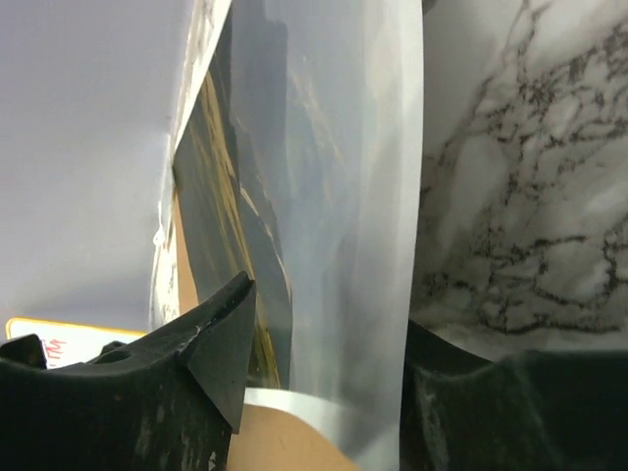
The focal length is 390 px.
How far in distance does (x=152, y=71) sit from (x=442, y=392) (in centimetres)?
46.3

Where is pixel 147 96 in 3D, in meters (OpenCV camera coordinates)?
(-0.195, -0.163, 0.439)

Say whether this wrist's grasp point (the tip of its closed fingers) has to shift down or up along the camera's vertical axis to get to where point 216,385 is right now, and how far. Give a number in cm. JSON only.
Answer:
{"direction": "down", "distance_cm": 1.8}

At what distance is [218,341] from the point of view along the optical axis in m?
0.100

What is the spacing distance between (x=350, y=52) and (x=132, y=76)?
1.107 feet

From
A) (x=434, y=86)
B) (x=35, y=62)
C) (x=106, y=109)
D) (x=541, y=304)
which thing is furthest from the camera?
(x=106, y=109)

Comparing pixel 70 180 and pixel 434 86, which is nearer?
pixel 434 86

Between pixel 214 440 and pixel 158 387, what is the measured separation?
0.042 m

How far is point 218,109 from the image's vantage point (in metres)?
0.330

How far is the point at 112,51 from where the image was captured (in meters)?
0.383

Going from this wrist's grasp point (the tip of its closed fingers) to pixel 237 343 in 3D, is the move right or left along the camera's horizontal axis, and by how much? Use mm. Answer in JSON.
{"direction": "left", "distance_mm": 19}

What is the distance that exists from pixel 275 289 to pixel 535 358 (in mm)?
224

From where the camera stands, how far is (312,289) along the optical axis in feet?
0.680

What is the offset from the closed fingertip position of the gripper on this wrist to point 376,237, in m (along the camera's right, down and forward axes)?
(0.030, -0.020, 0.008)

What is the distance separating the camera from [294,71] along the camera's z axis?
213mm

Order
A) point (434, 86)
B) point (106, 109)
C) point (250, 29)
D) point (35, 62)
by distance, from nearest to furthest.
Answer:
point (434, 86) < point (250, 29) < point (35, 62) < point (106, 109)

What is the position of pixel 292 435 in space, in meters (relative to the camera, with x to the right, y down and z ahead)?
(-0.016, 0.131, 0.255)

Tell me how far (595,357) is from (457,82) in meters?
0.114

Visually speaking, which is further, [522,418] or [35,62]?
[35,62]

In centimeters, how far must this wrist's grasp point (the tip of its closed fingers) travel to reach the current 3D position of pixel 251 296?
1.9

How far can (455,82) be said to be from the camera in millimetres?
127

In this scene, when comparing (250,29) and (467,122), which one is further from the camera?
(250,29)

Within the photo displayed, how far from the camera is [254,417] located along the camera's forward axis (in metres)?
0.315

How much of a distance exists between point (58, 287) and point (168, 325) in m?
0.714

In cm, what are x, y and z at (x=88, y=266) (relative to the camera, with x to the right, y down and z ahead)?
(-39.4, 4.8, 65.7)

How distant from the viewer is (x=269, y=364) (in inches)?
10.66

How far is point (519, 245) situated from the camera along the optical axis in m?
0.113
